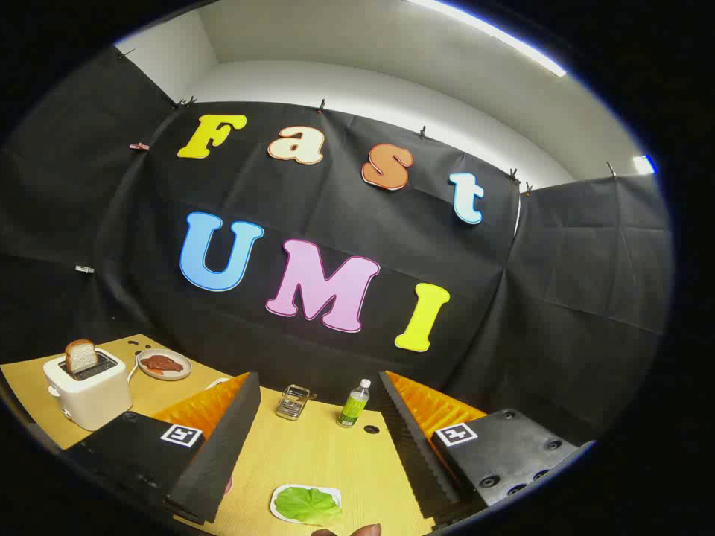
Please tell me whether the desk seen at column 303, row 447 or the spot at column 264, row 276 is farther from the camera.
Answer:
spot at column 264, row 276
Do you think the spot at column 303, row 262 or the spot at column 449, row 129 is closer to the camera?
Answer:
spot at column 303, row 262
how far away is the spot at column 508, row 184 from the desk seen at column 303, row 447
(Unit: centimeters) Digits only.
Answer:
141.0
Depth estimate for the spot at column 205, row 211, please. (Unit: centimeters) Digits only.
Answer:
78.4
Estimate the distance between the camera and the spot at column 385, row 341. (Unit: centimeters) Digits only.
Answer:
84.6
